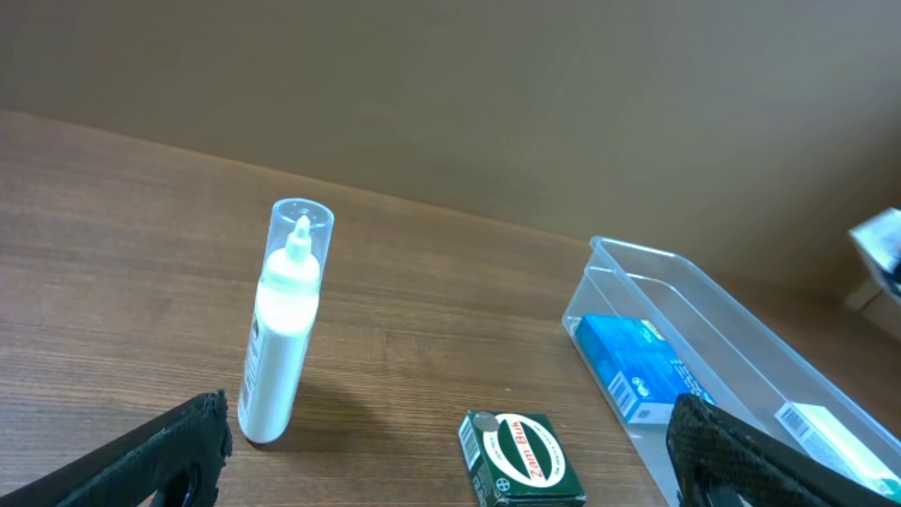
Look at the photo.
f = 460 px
If this picture were projected onto a translucent screen, which side would the container at [767, 366] be on for someone watching from behind it: left or right?
1) right
2) left
2
Which way should the container at [767, 366] slide to get closer to the centre of the photo, right or left?
1) right
2) left
2
Measuring the bottle at [286, 307]'s sideways offset from the gripper along the camera's right-to-left axis, is it negative or positive?
1) negative
2) positive
2
